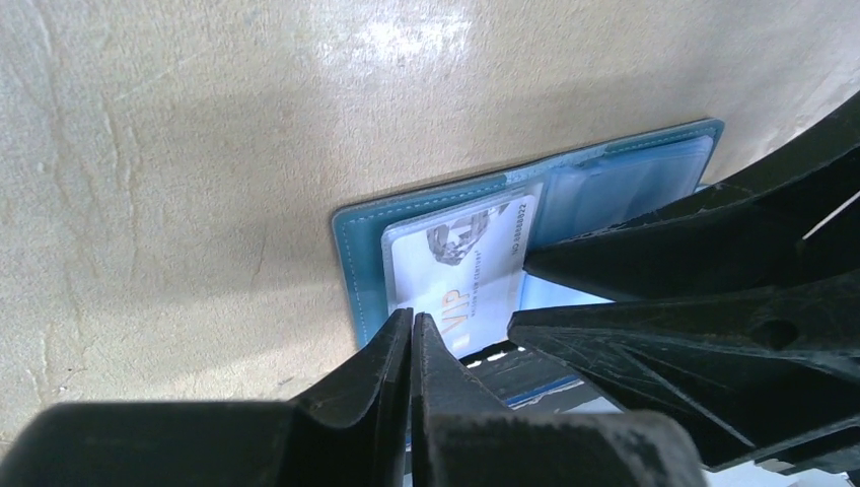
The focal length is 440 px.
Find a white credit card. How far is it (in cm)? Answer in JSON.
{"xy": [455, 253], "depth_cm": 15.9}
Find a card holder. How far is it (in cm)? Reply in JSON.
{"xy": [614, 180], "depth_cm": 16.7}
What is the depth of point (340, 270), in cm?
15.1
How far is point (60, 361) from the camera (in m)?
0.13
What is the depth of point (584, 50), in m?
0.13
